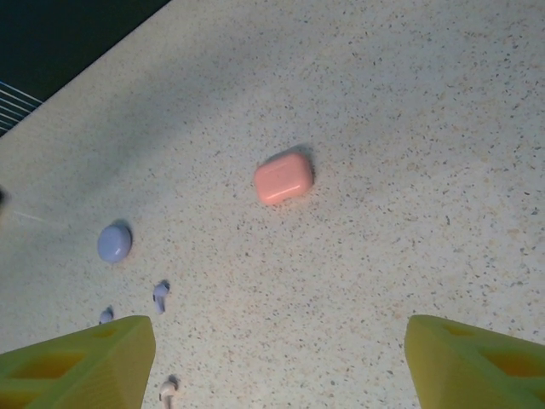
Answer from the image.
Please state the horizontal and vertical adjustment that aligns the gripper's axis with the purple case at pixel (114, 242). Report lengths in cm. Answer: left 20.2, down 15.0
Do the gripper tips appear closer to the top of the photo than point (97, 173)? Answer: no
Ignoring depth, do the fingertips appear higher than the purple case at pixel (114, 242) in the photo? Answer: no
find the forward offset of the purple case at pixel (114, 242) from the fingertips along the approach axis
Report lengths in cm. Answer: 28.4
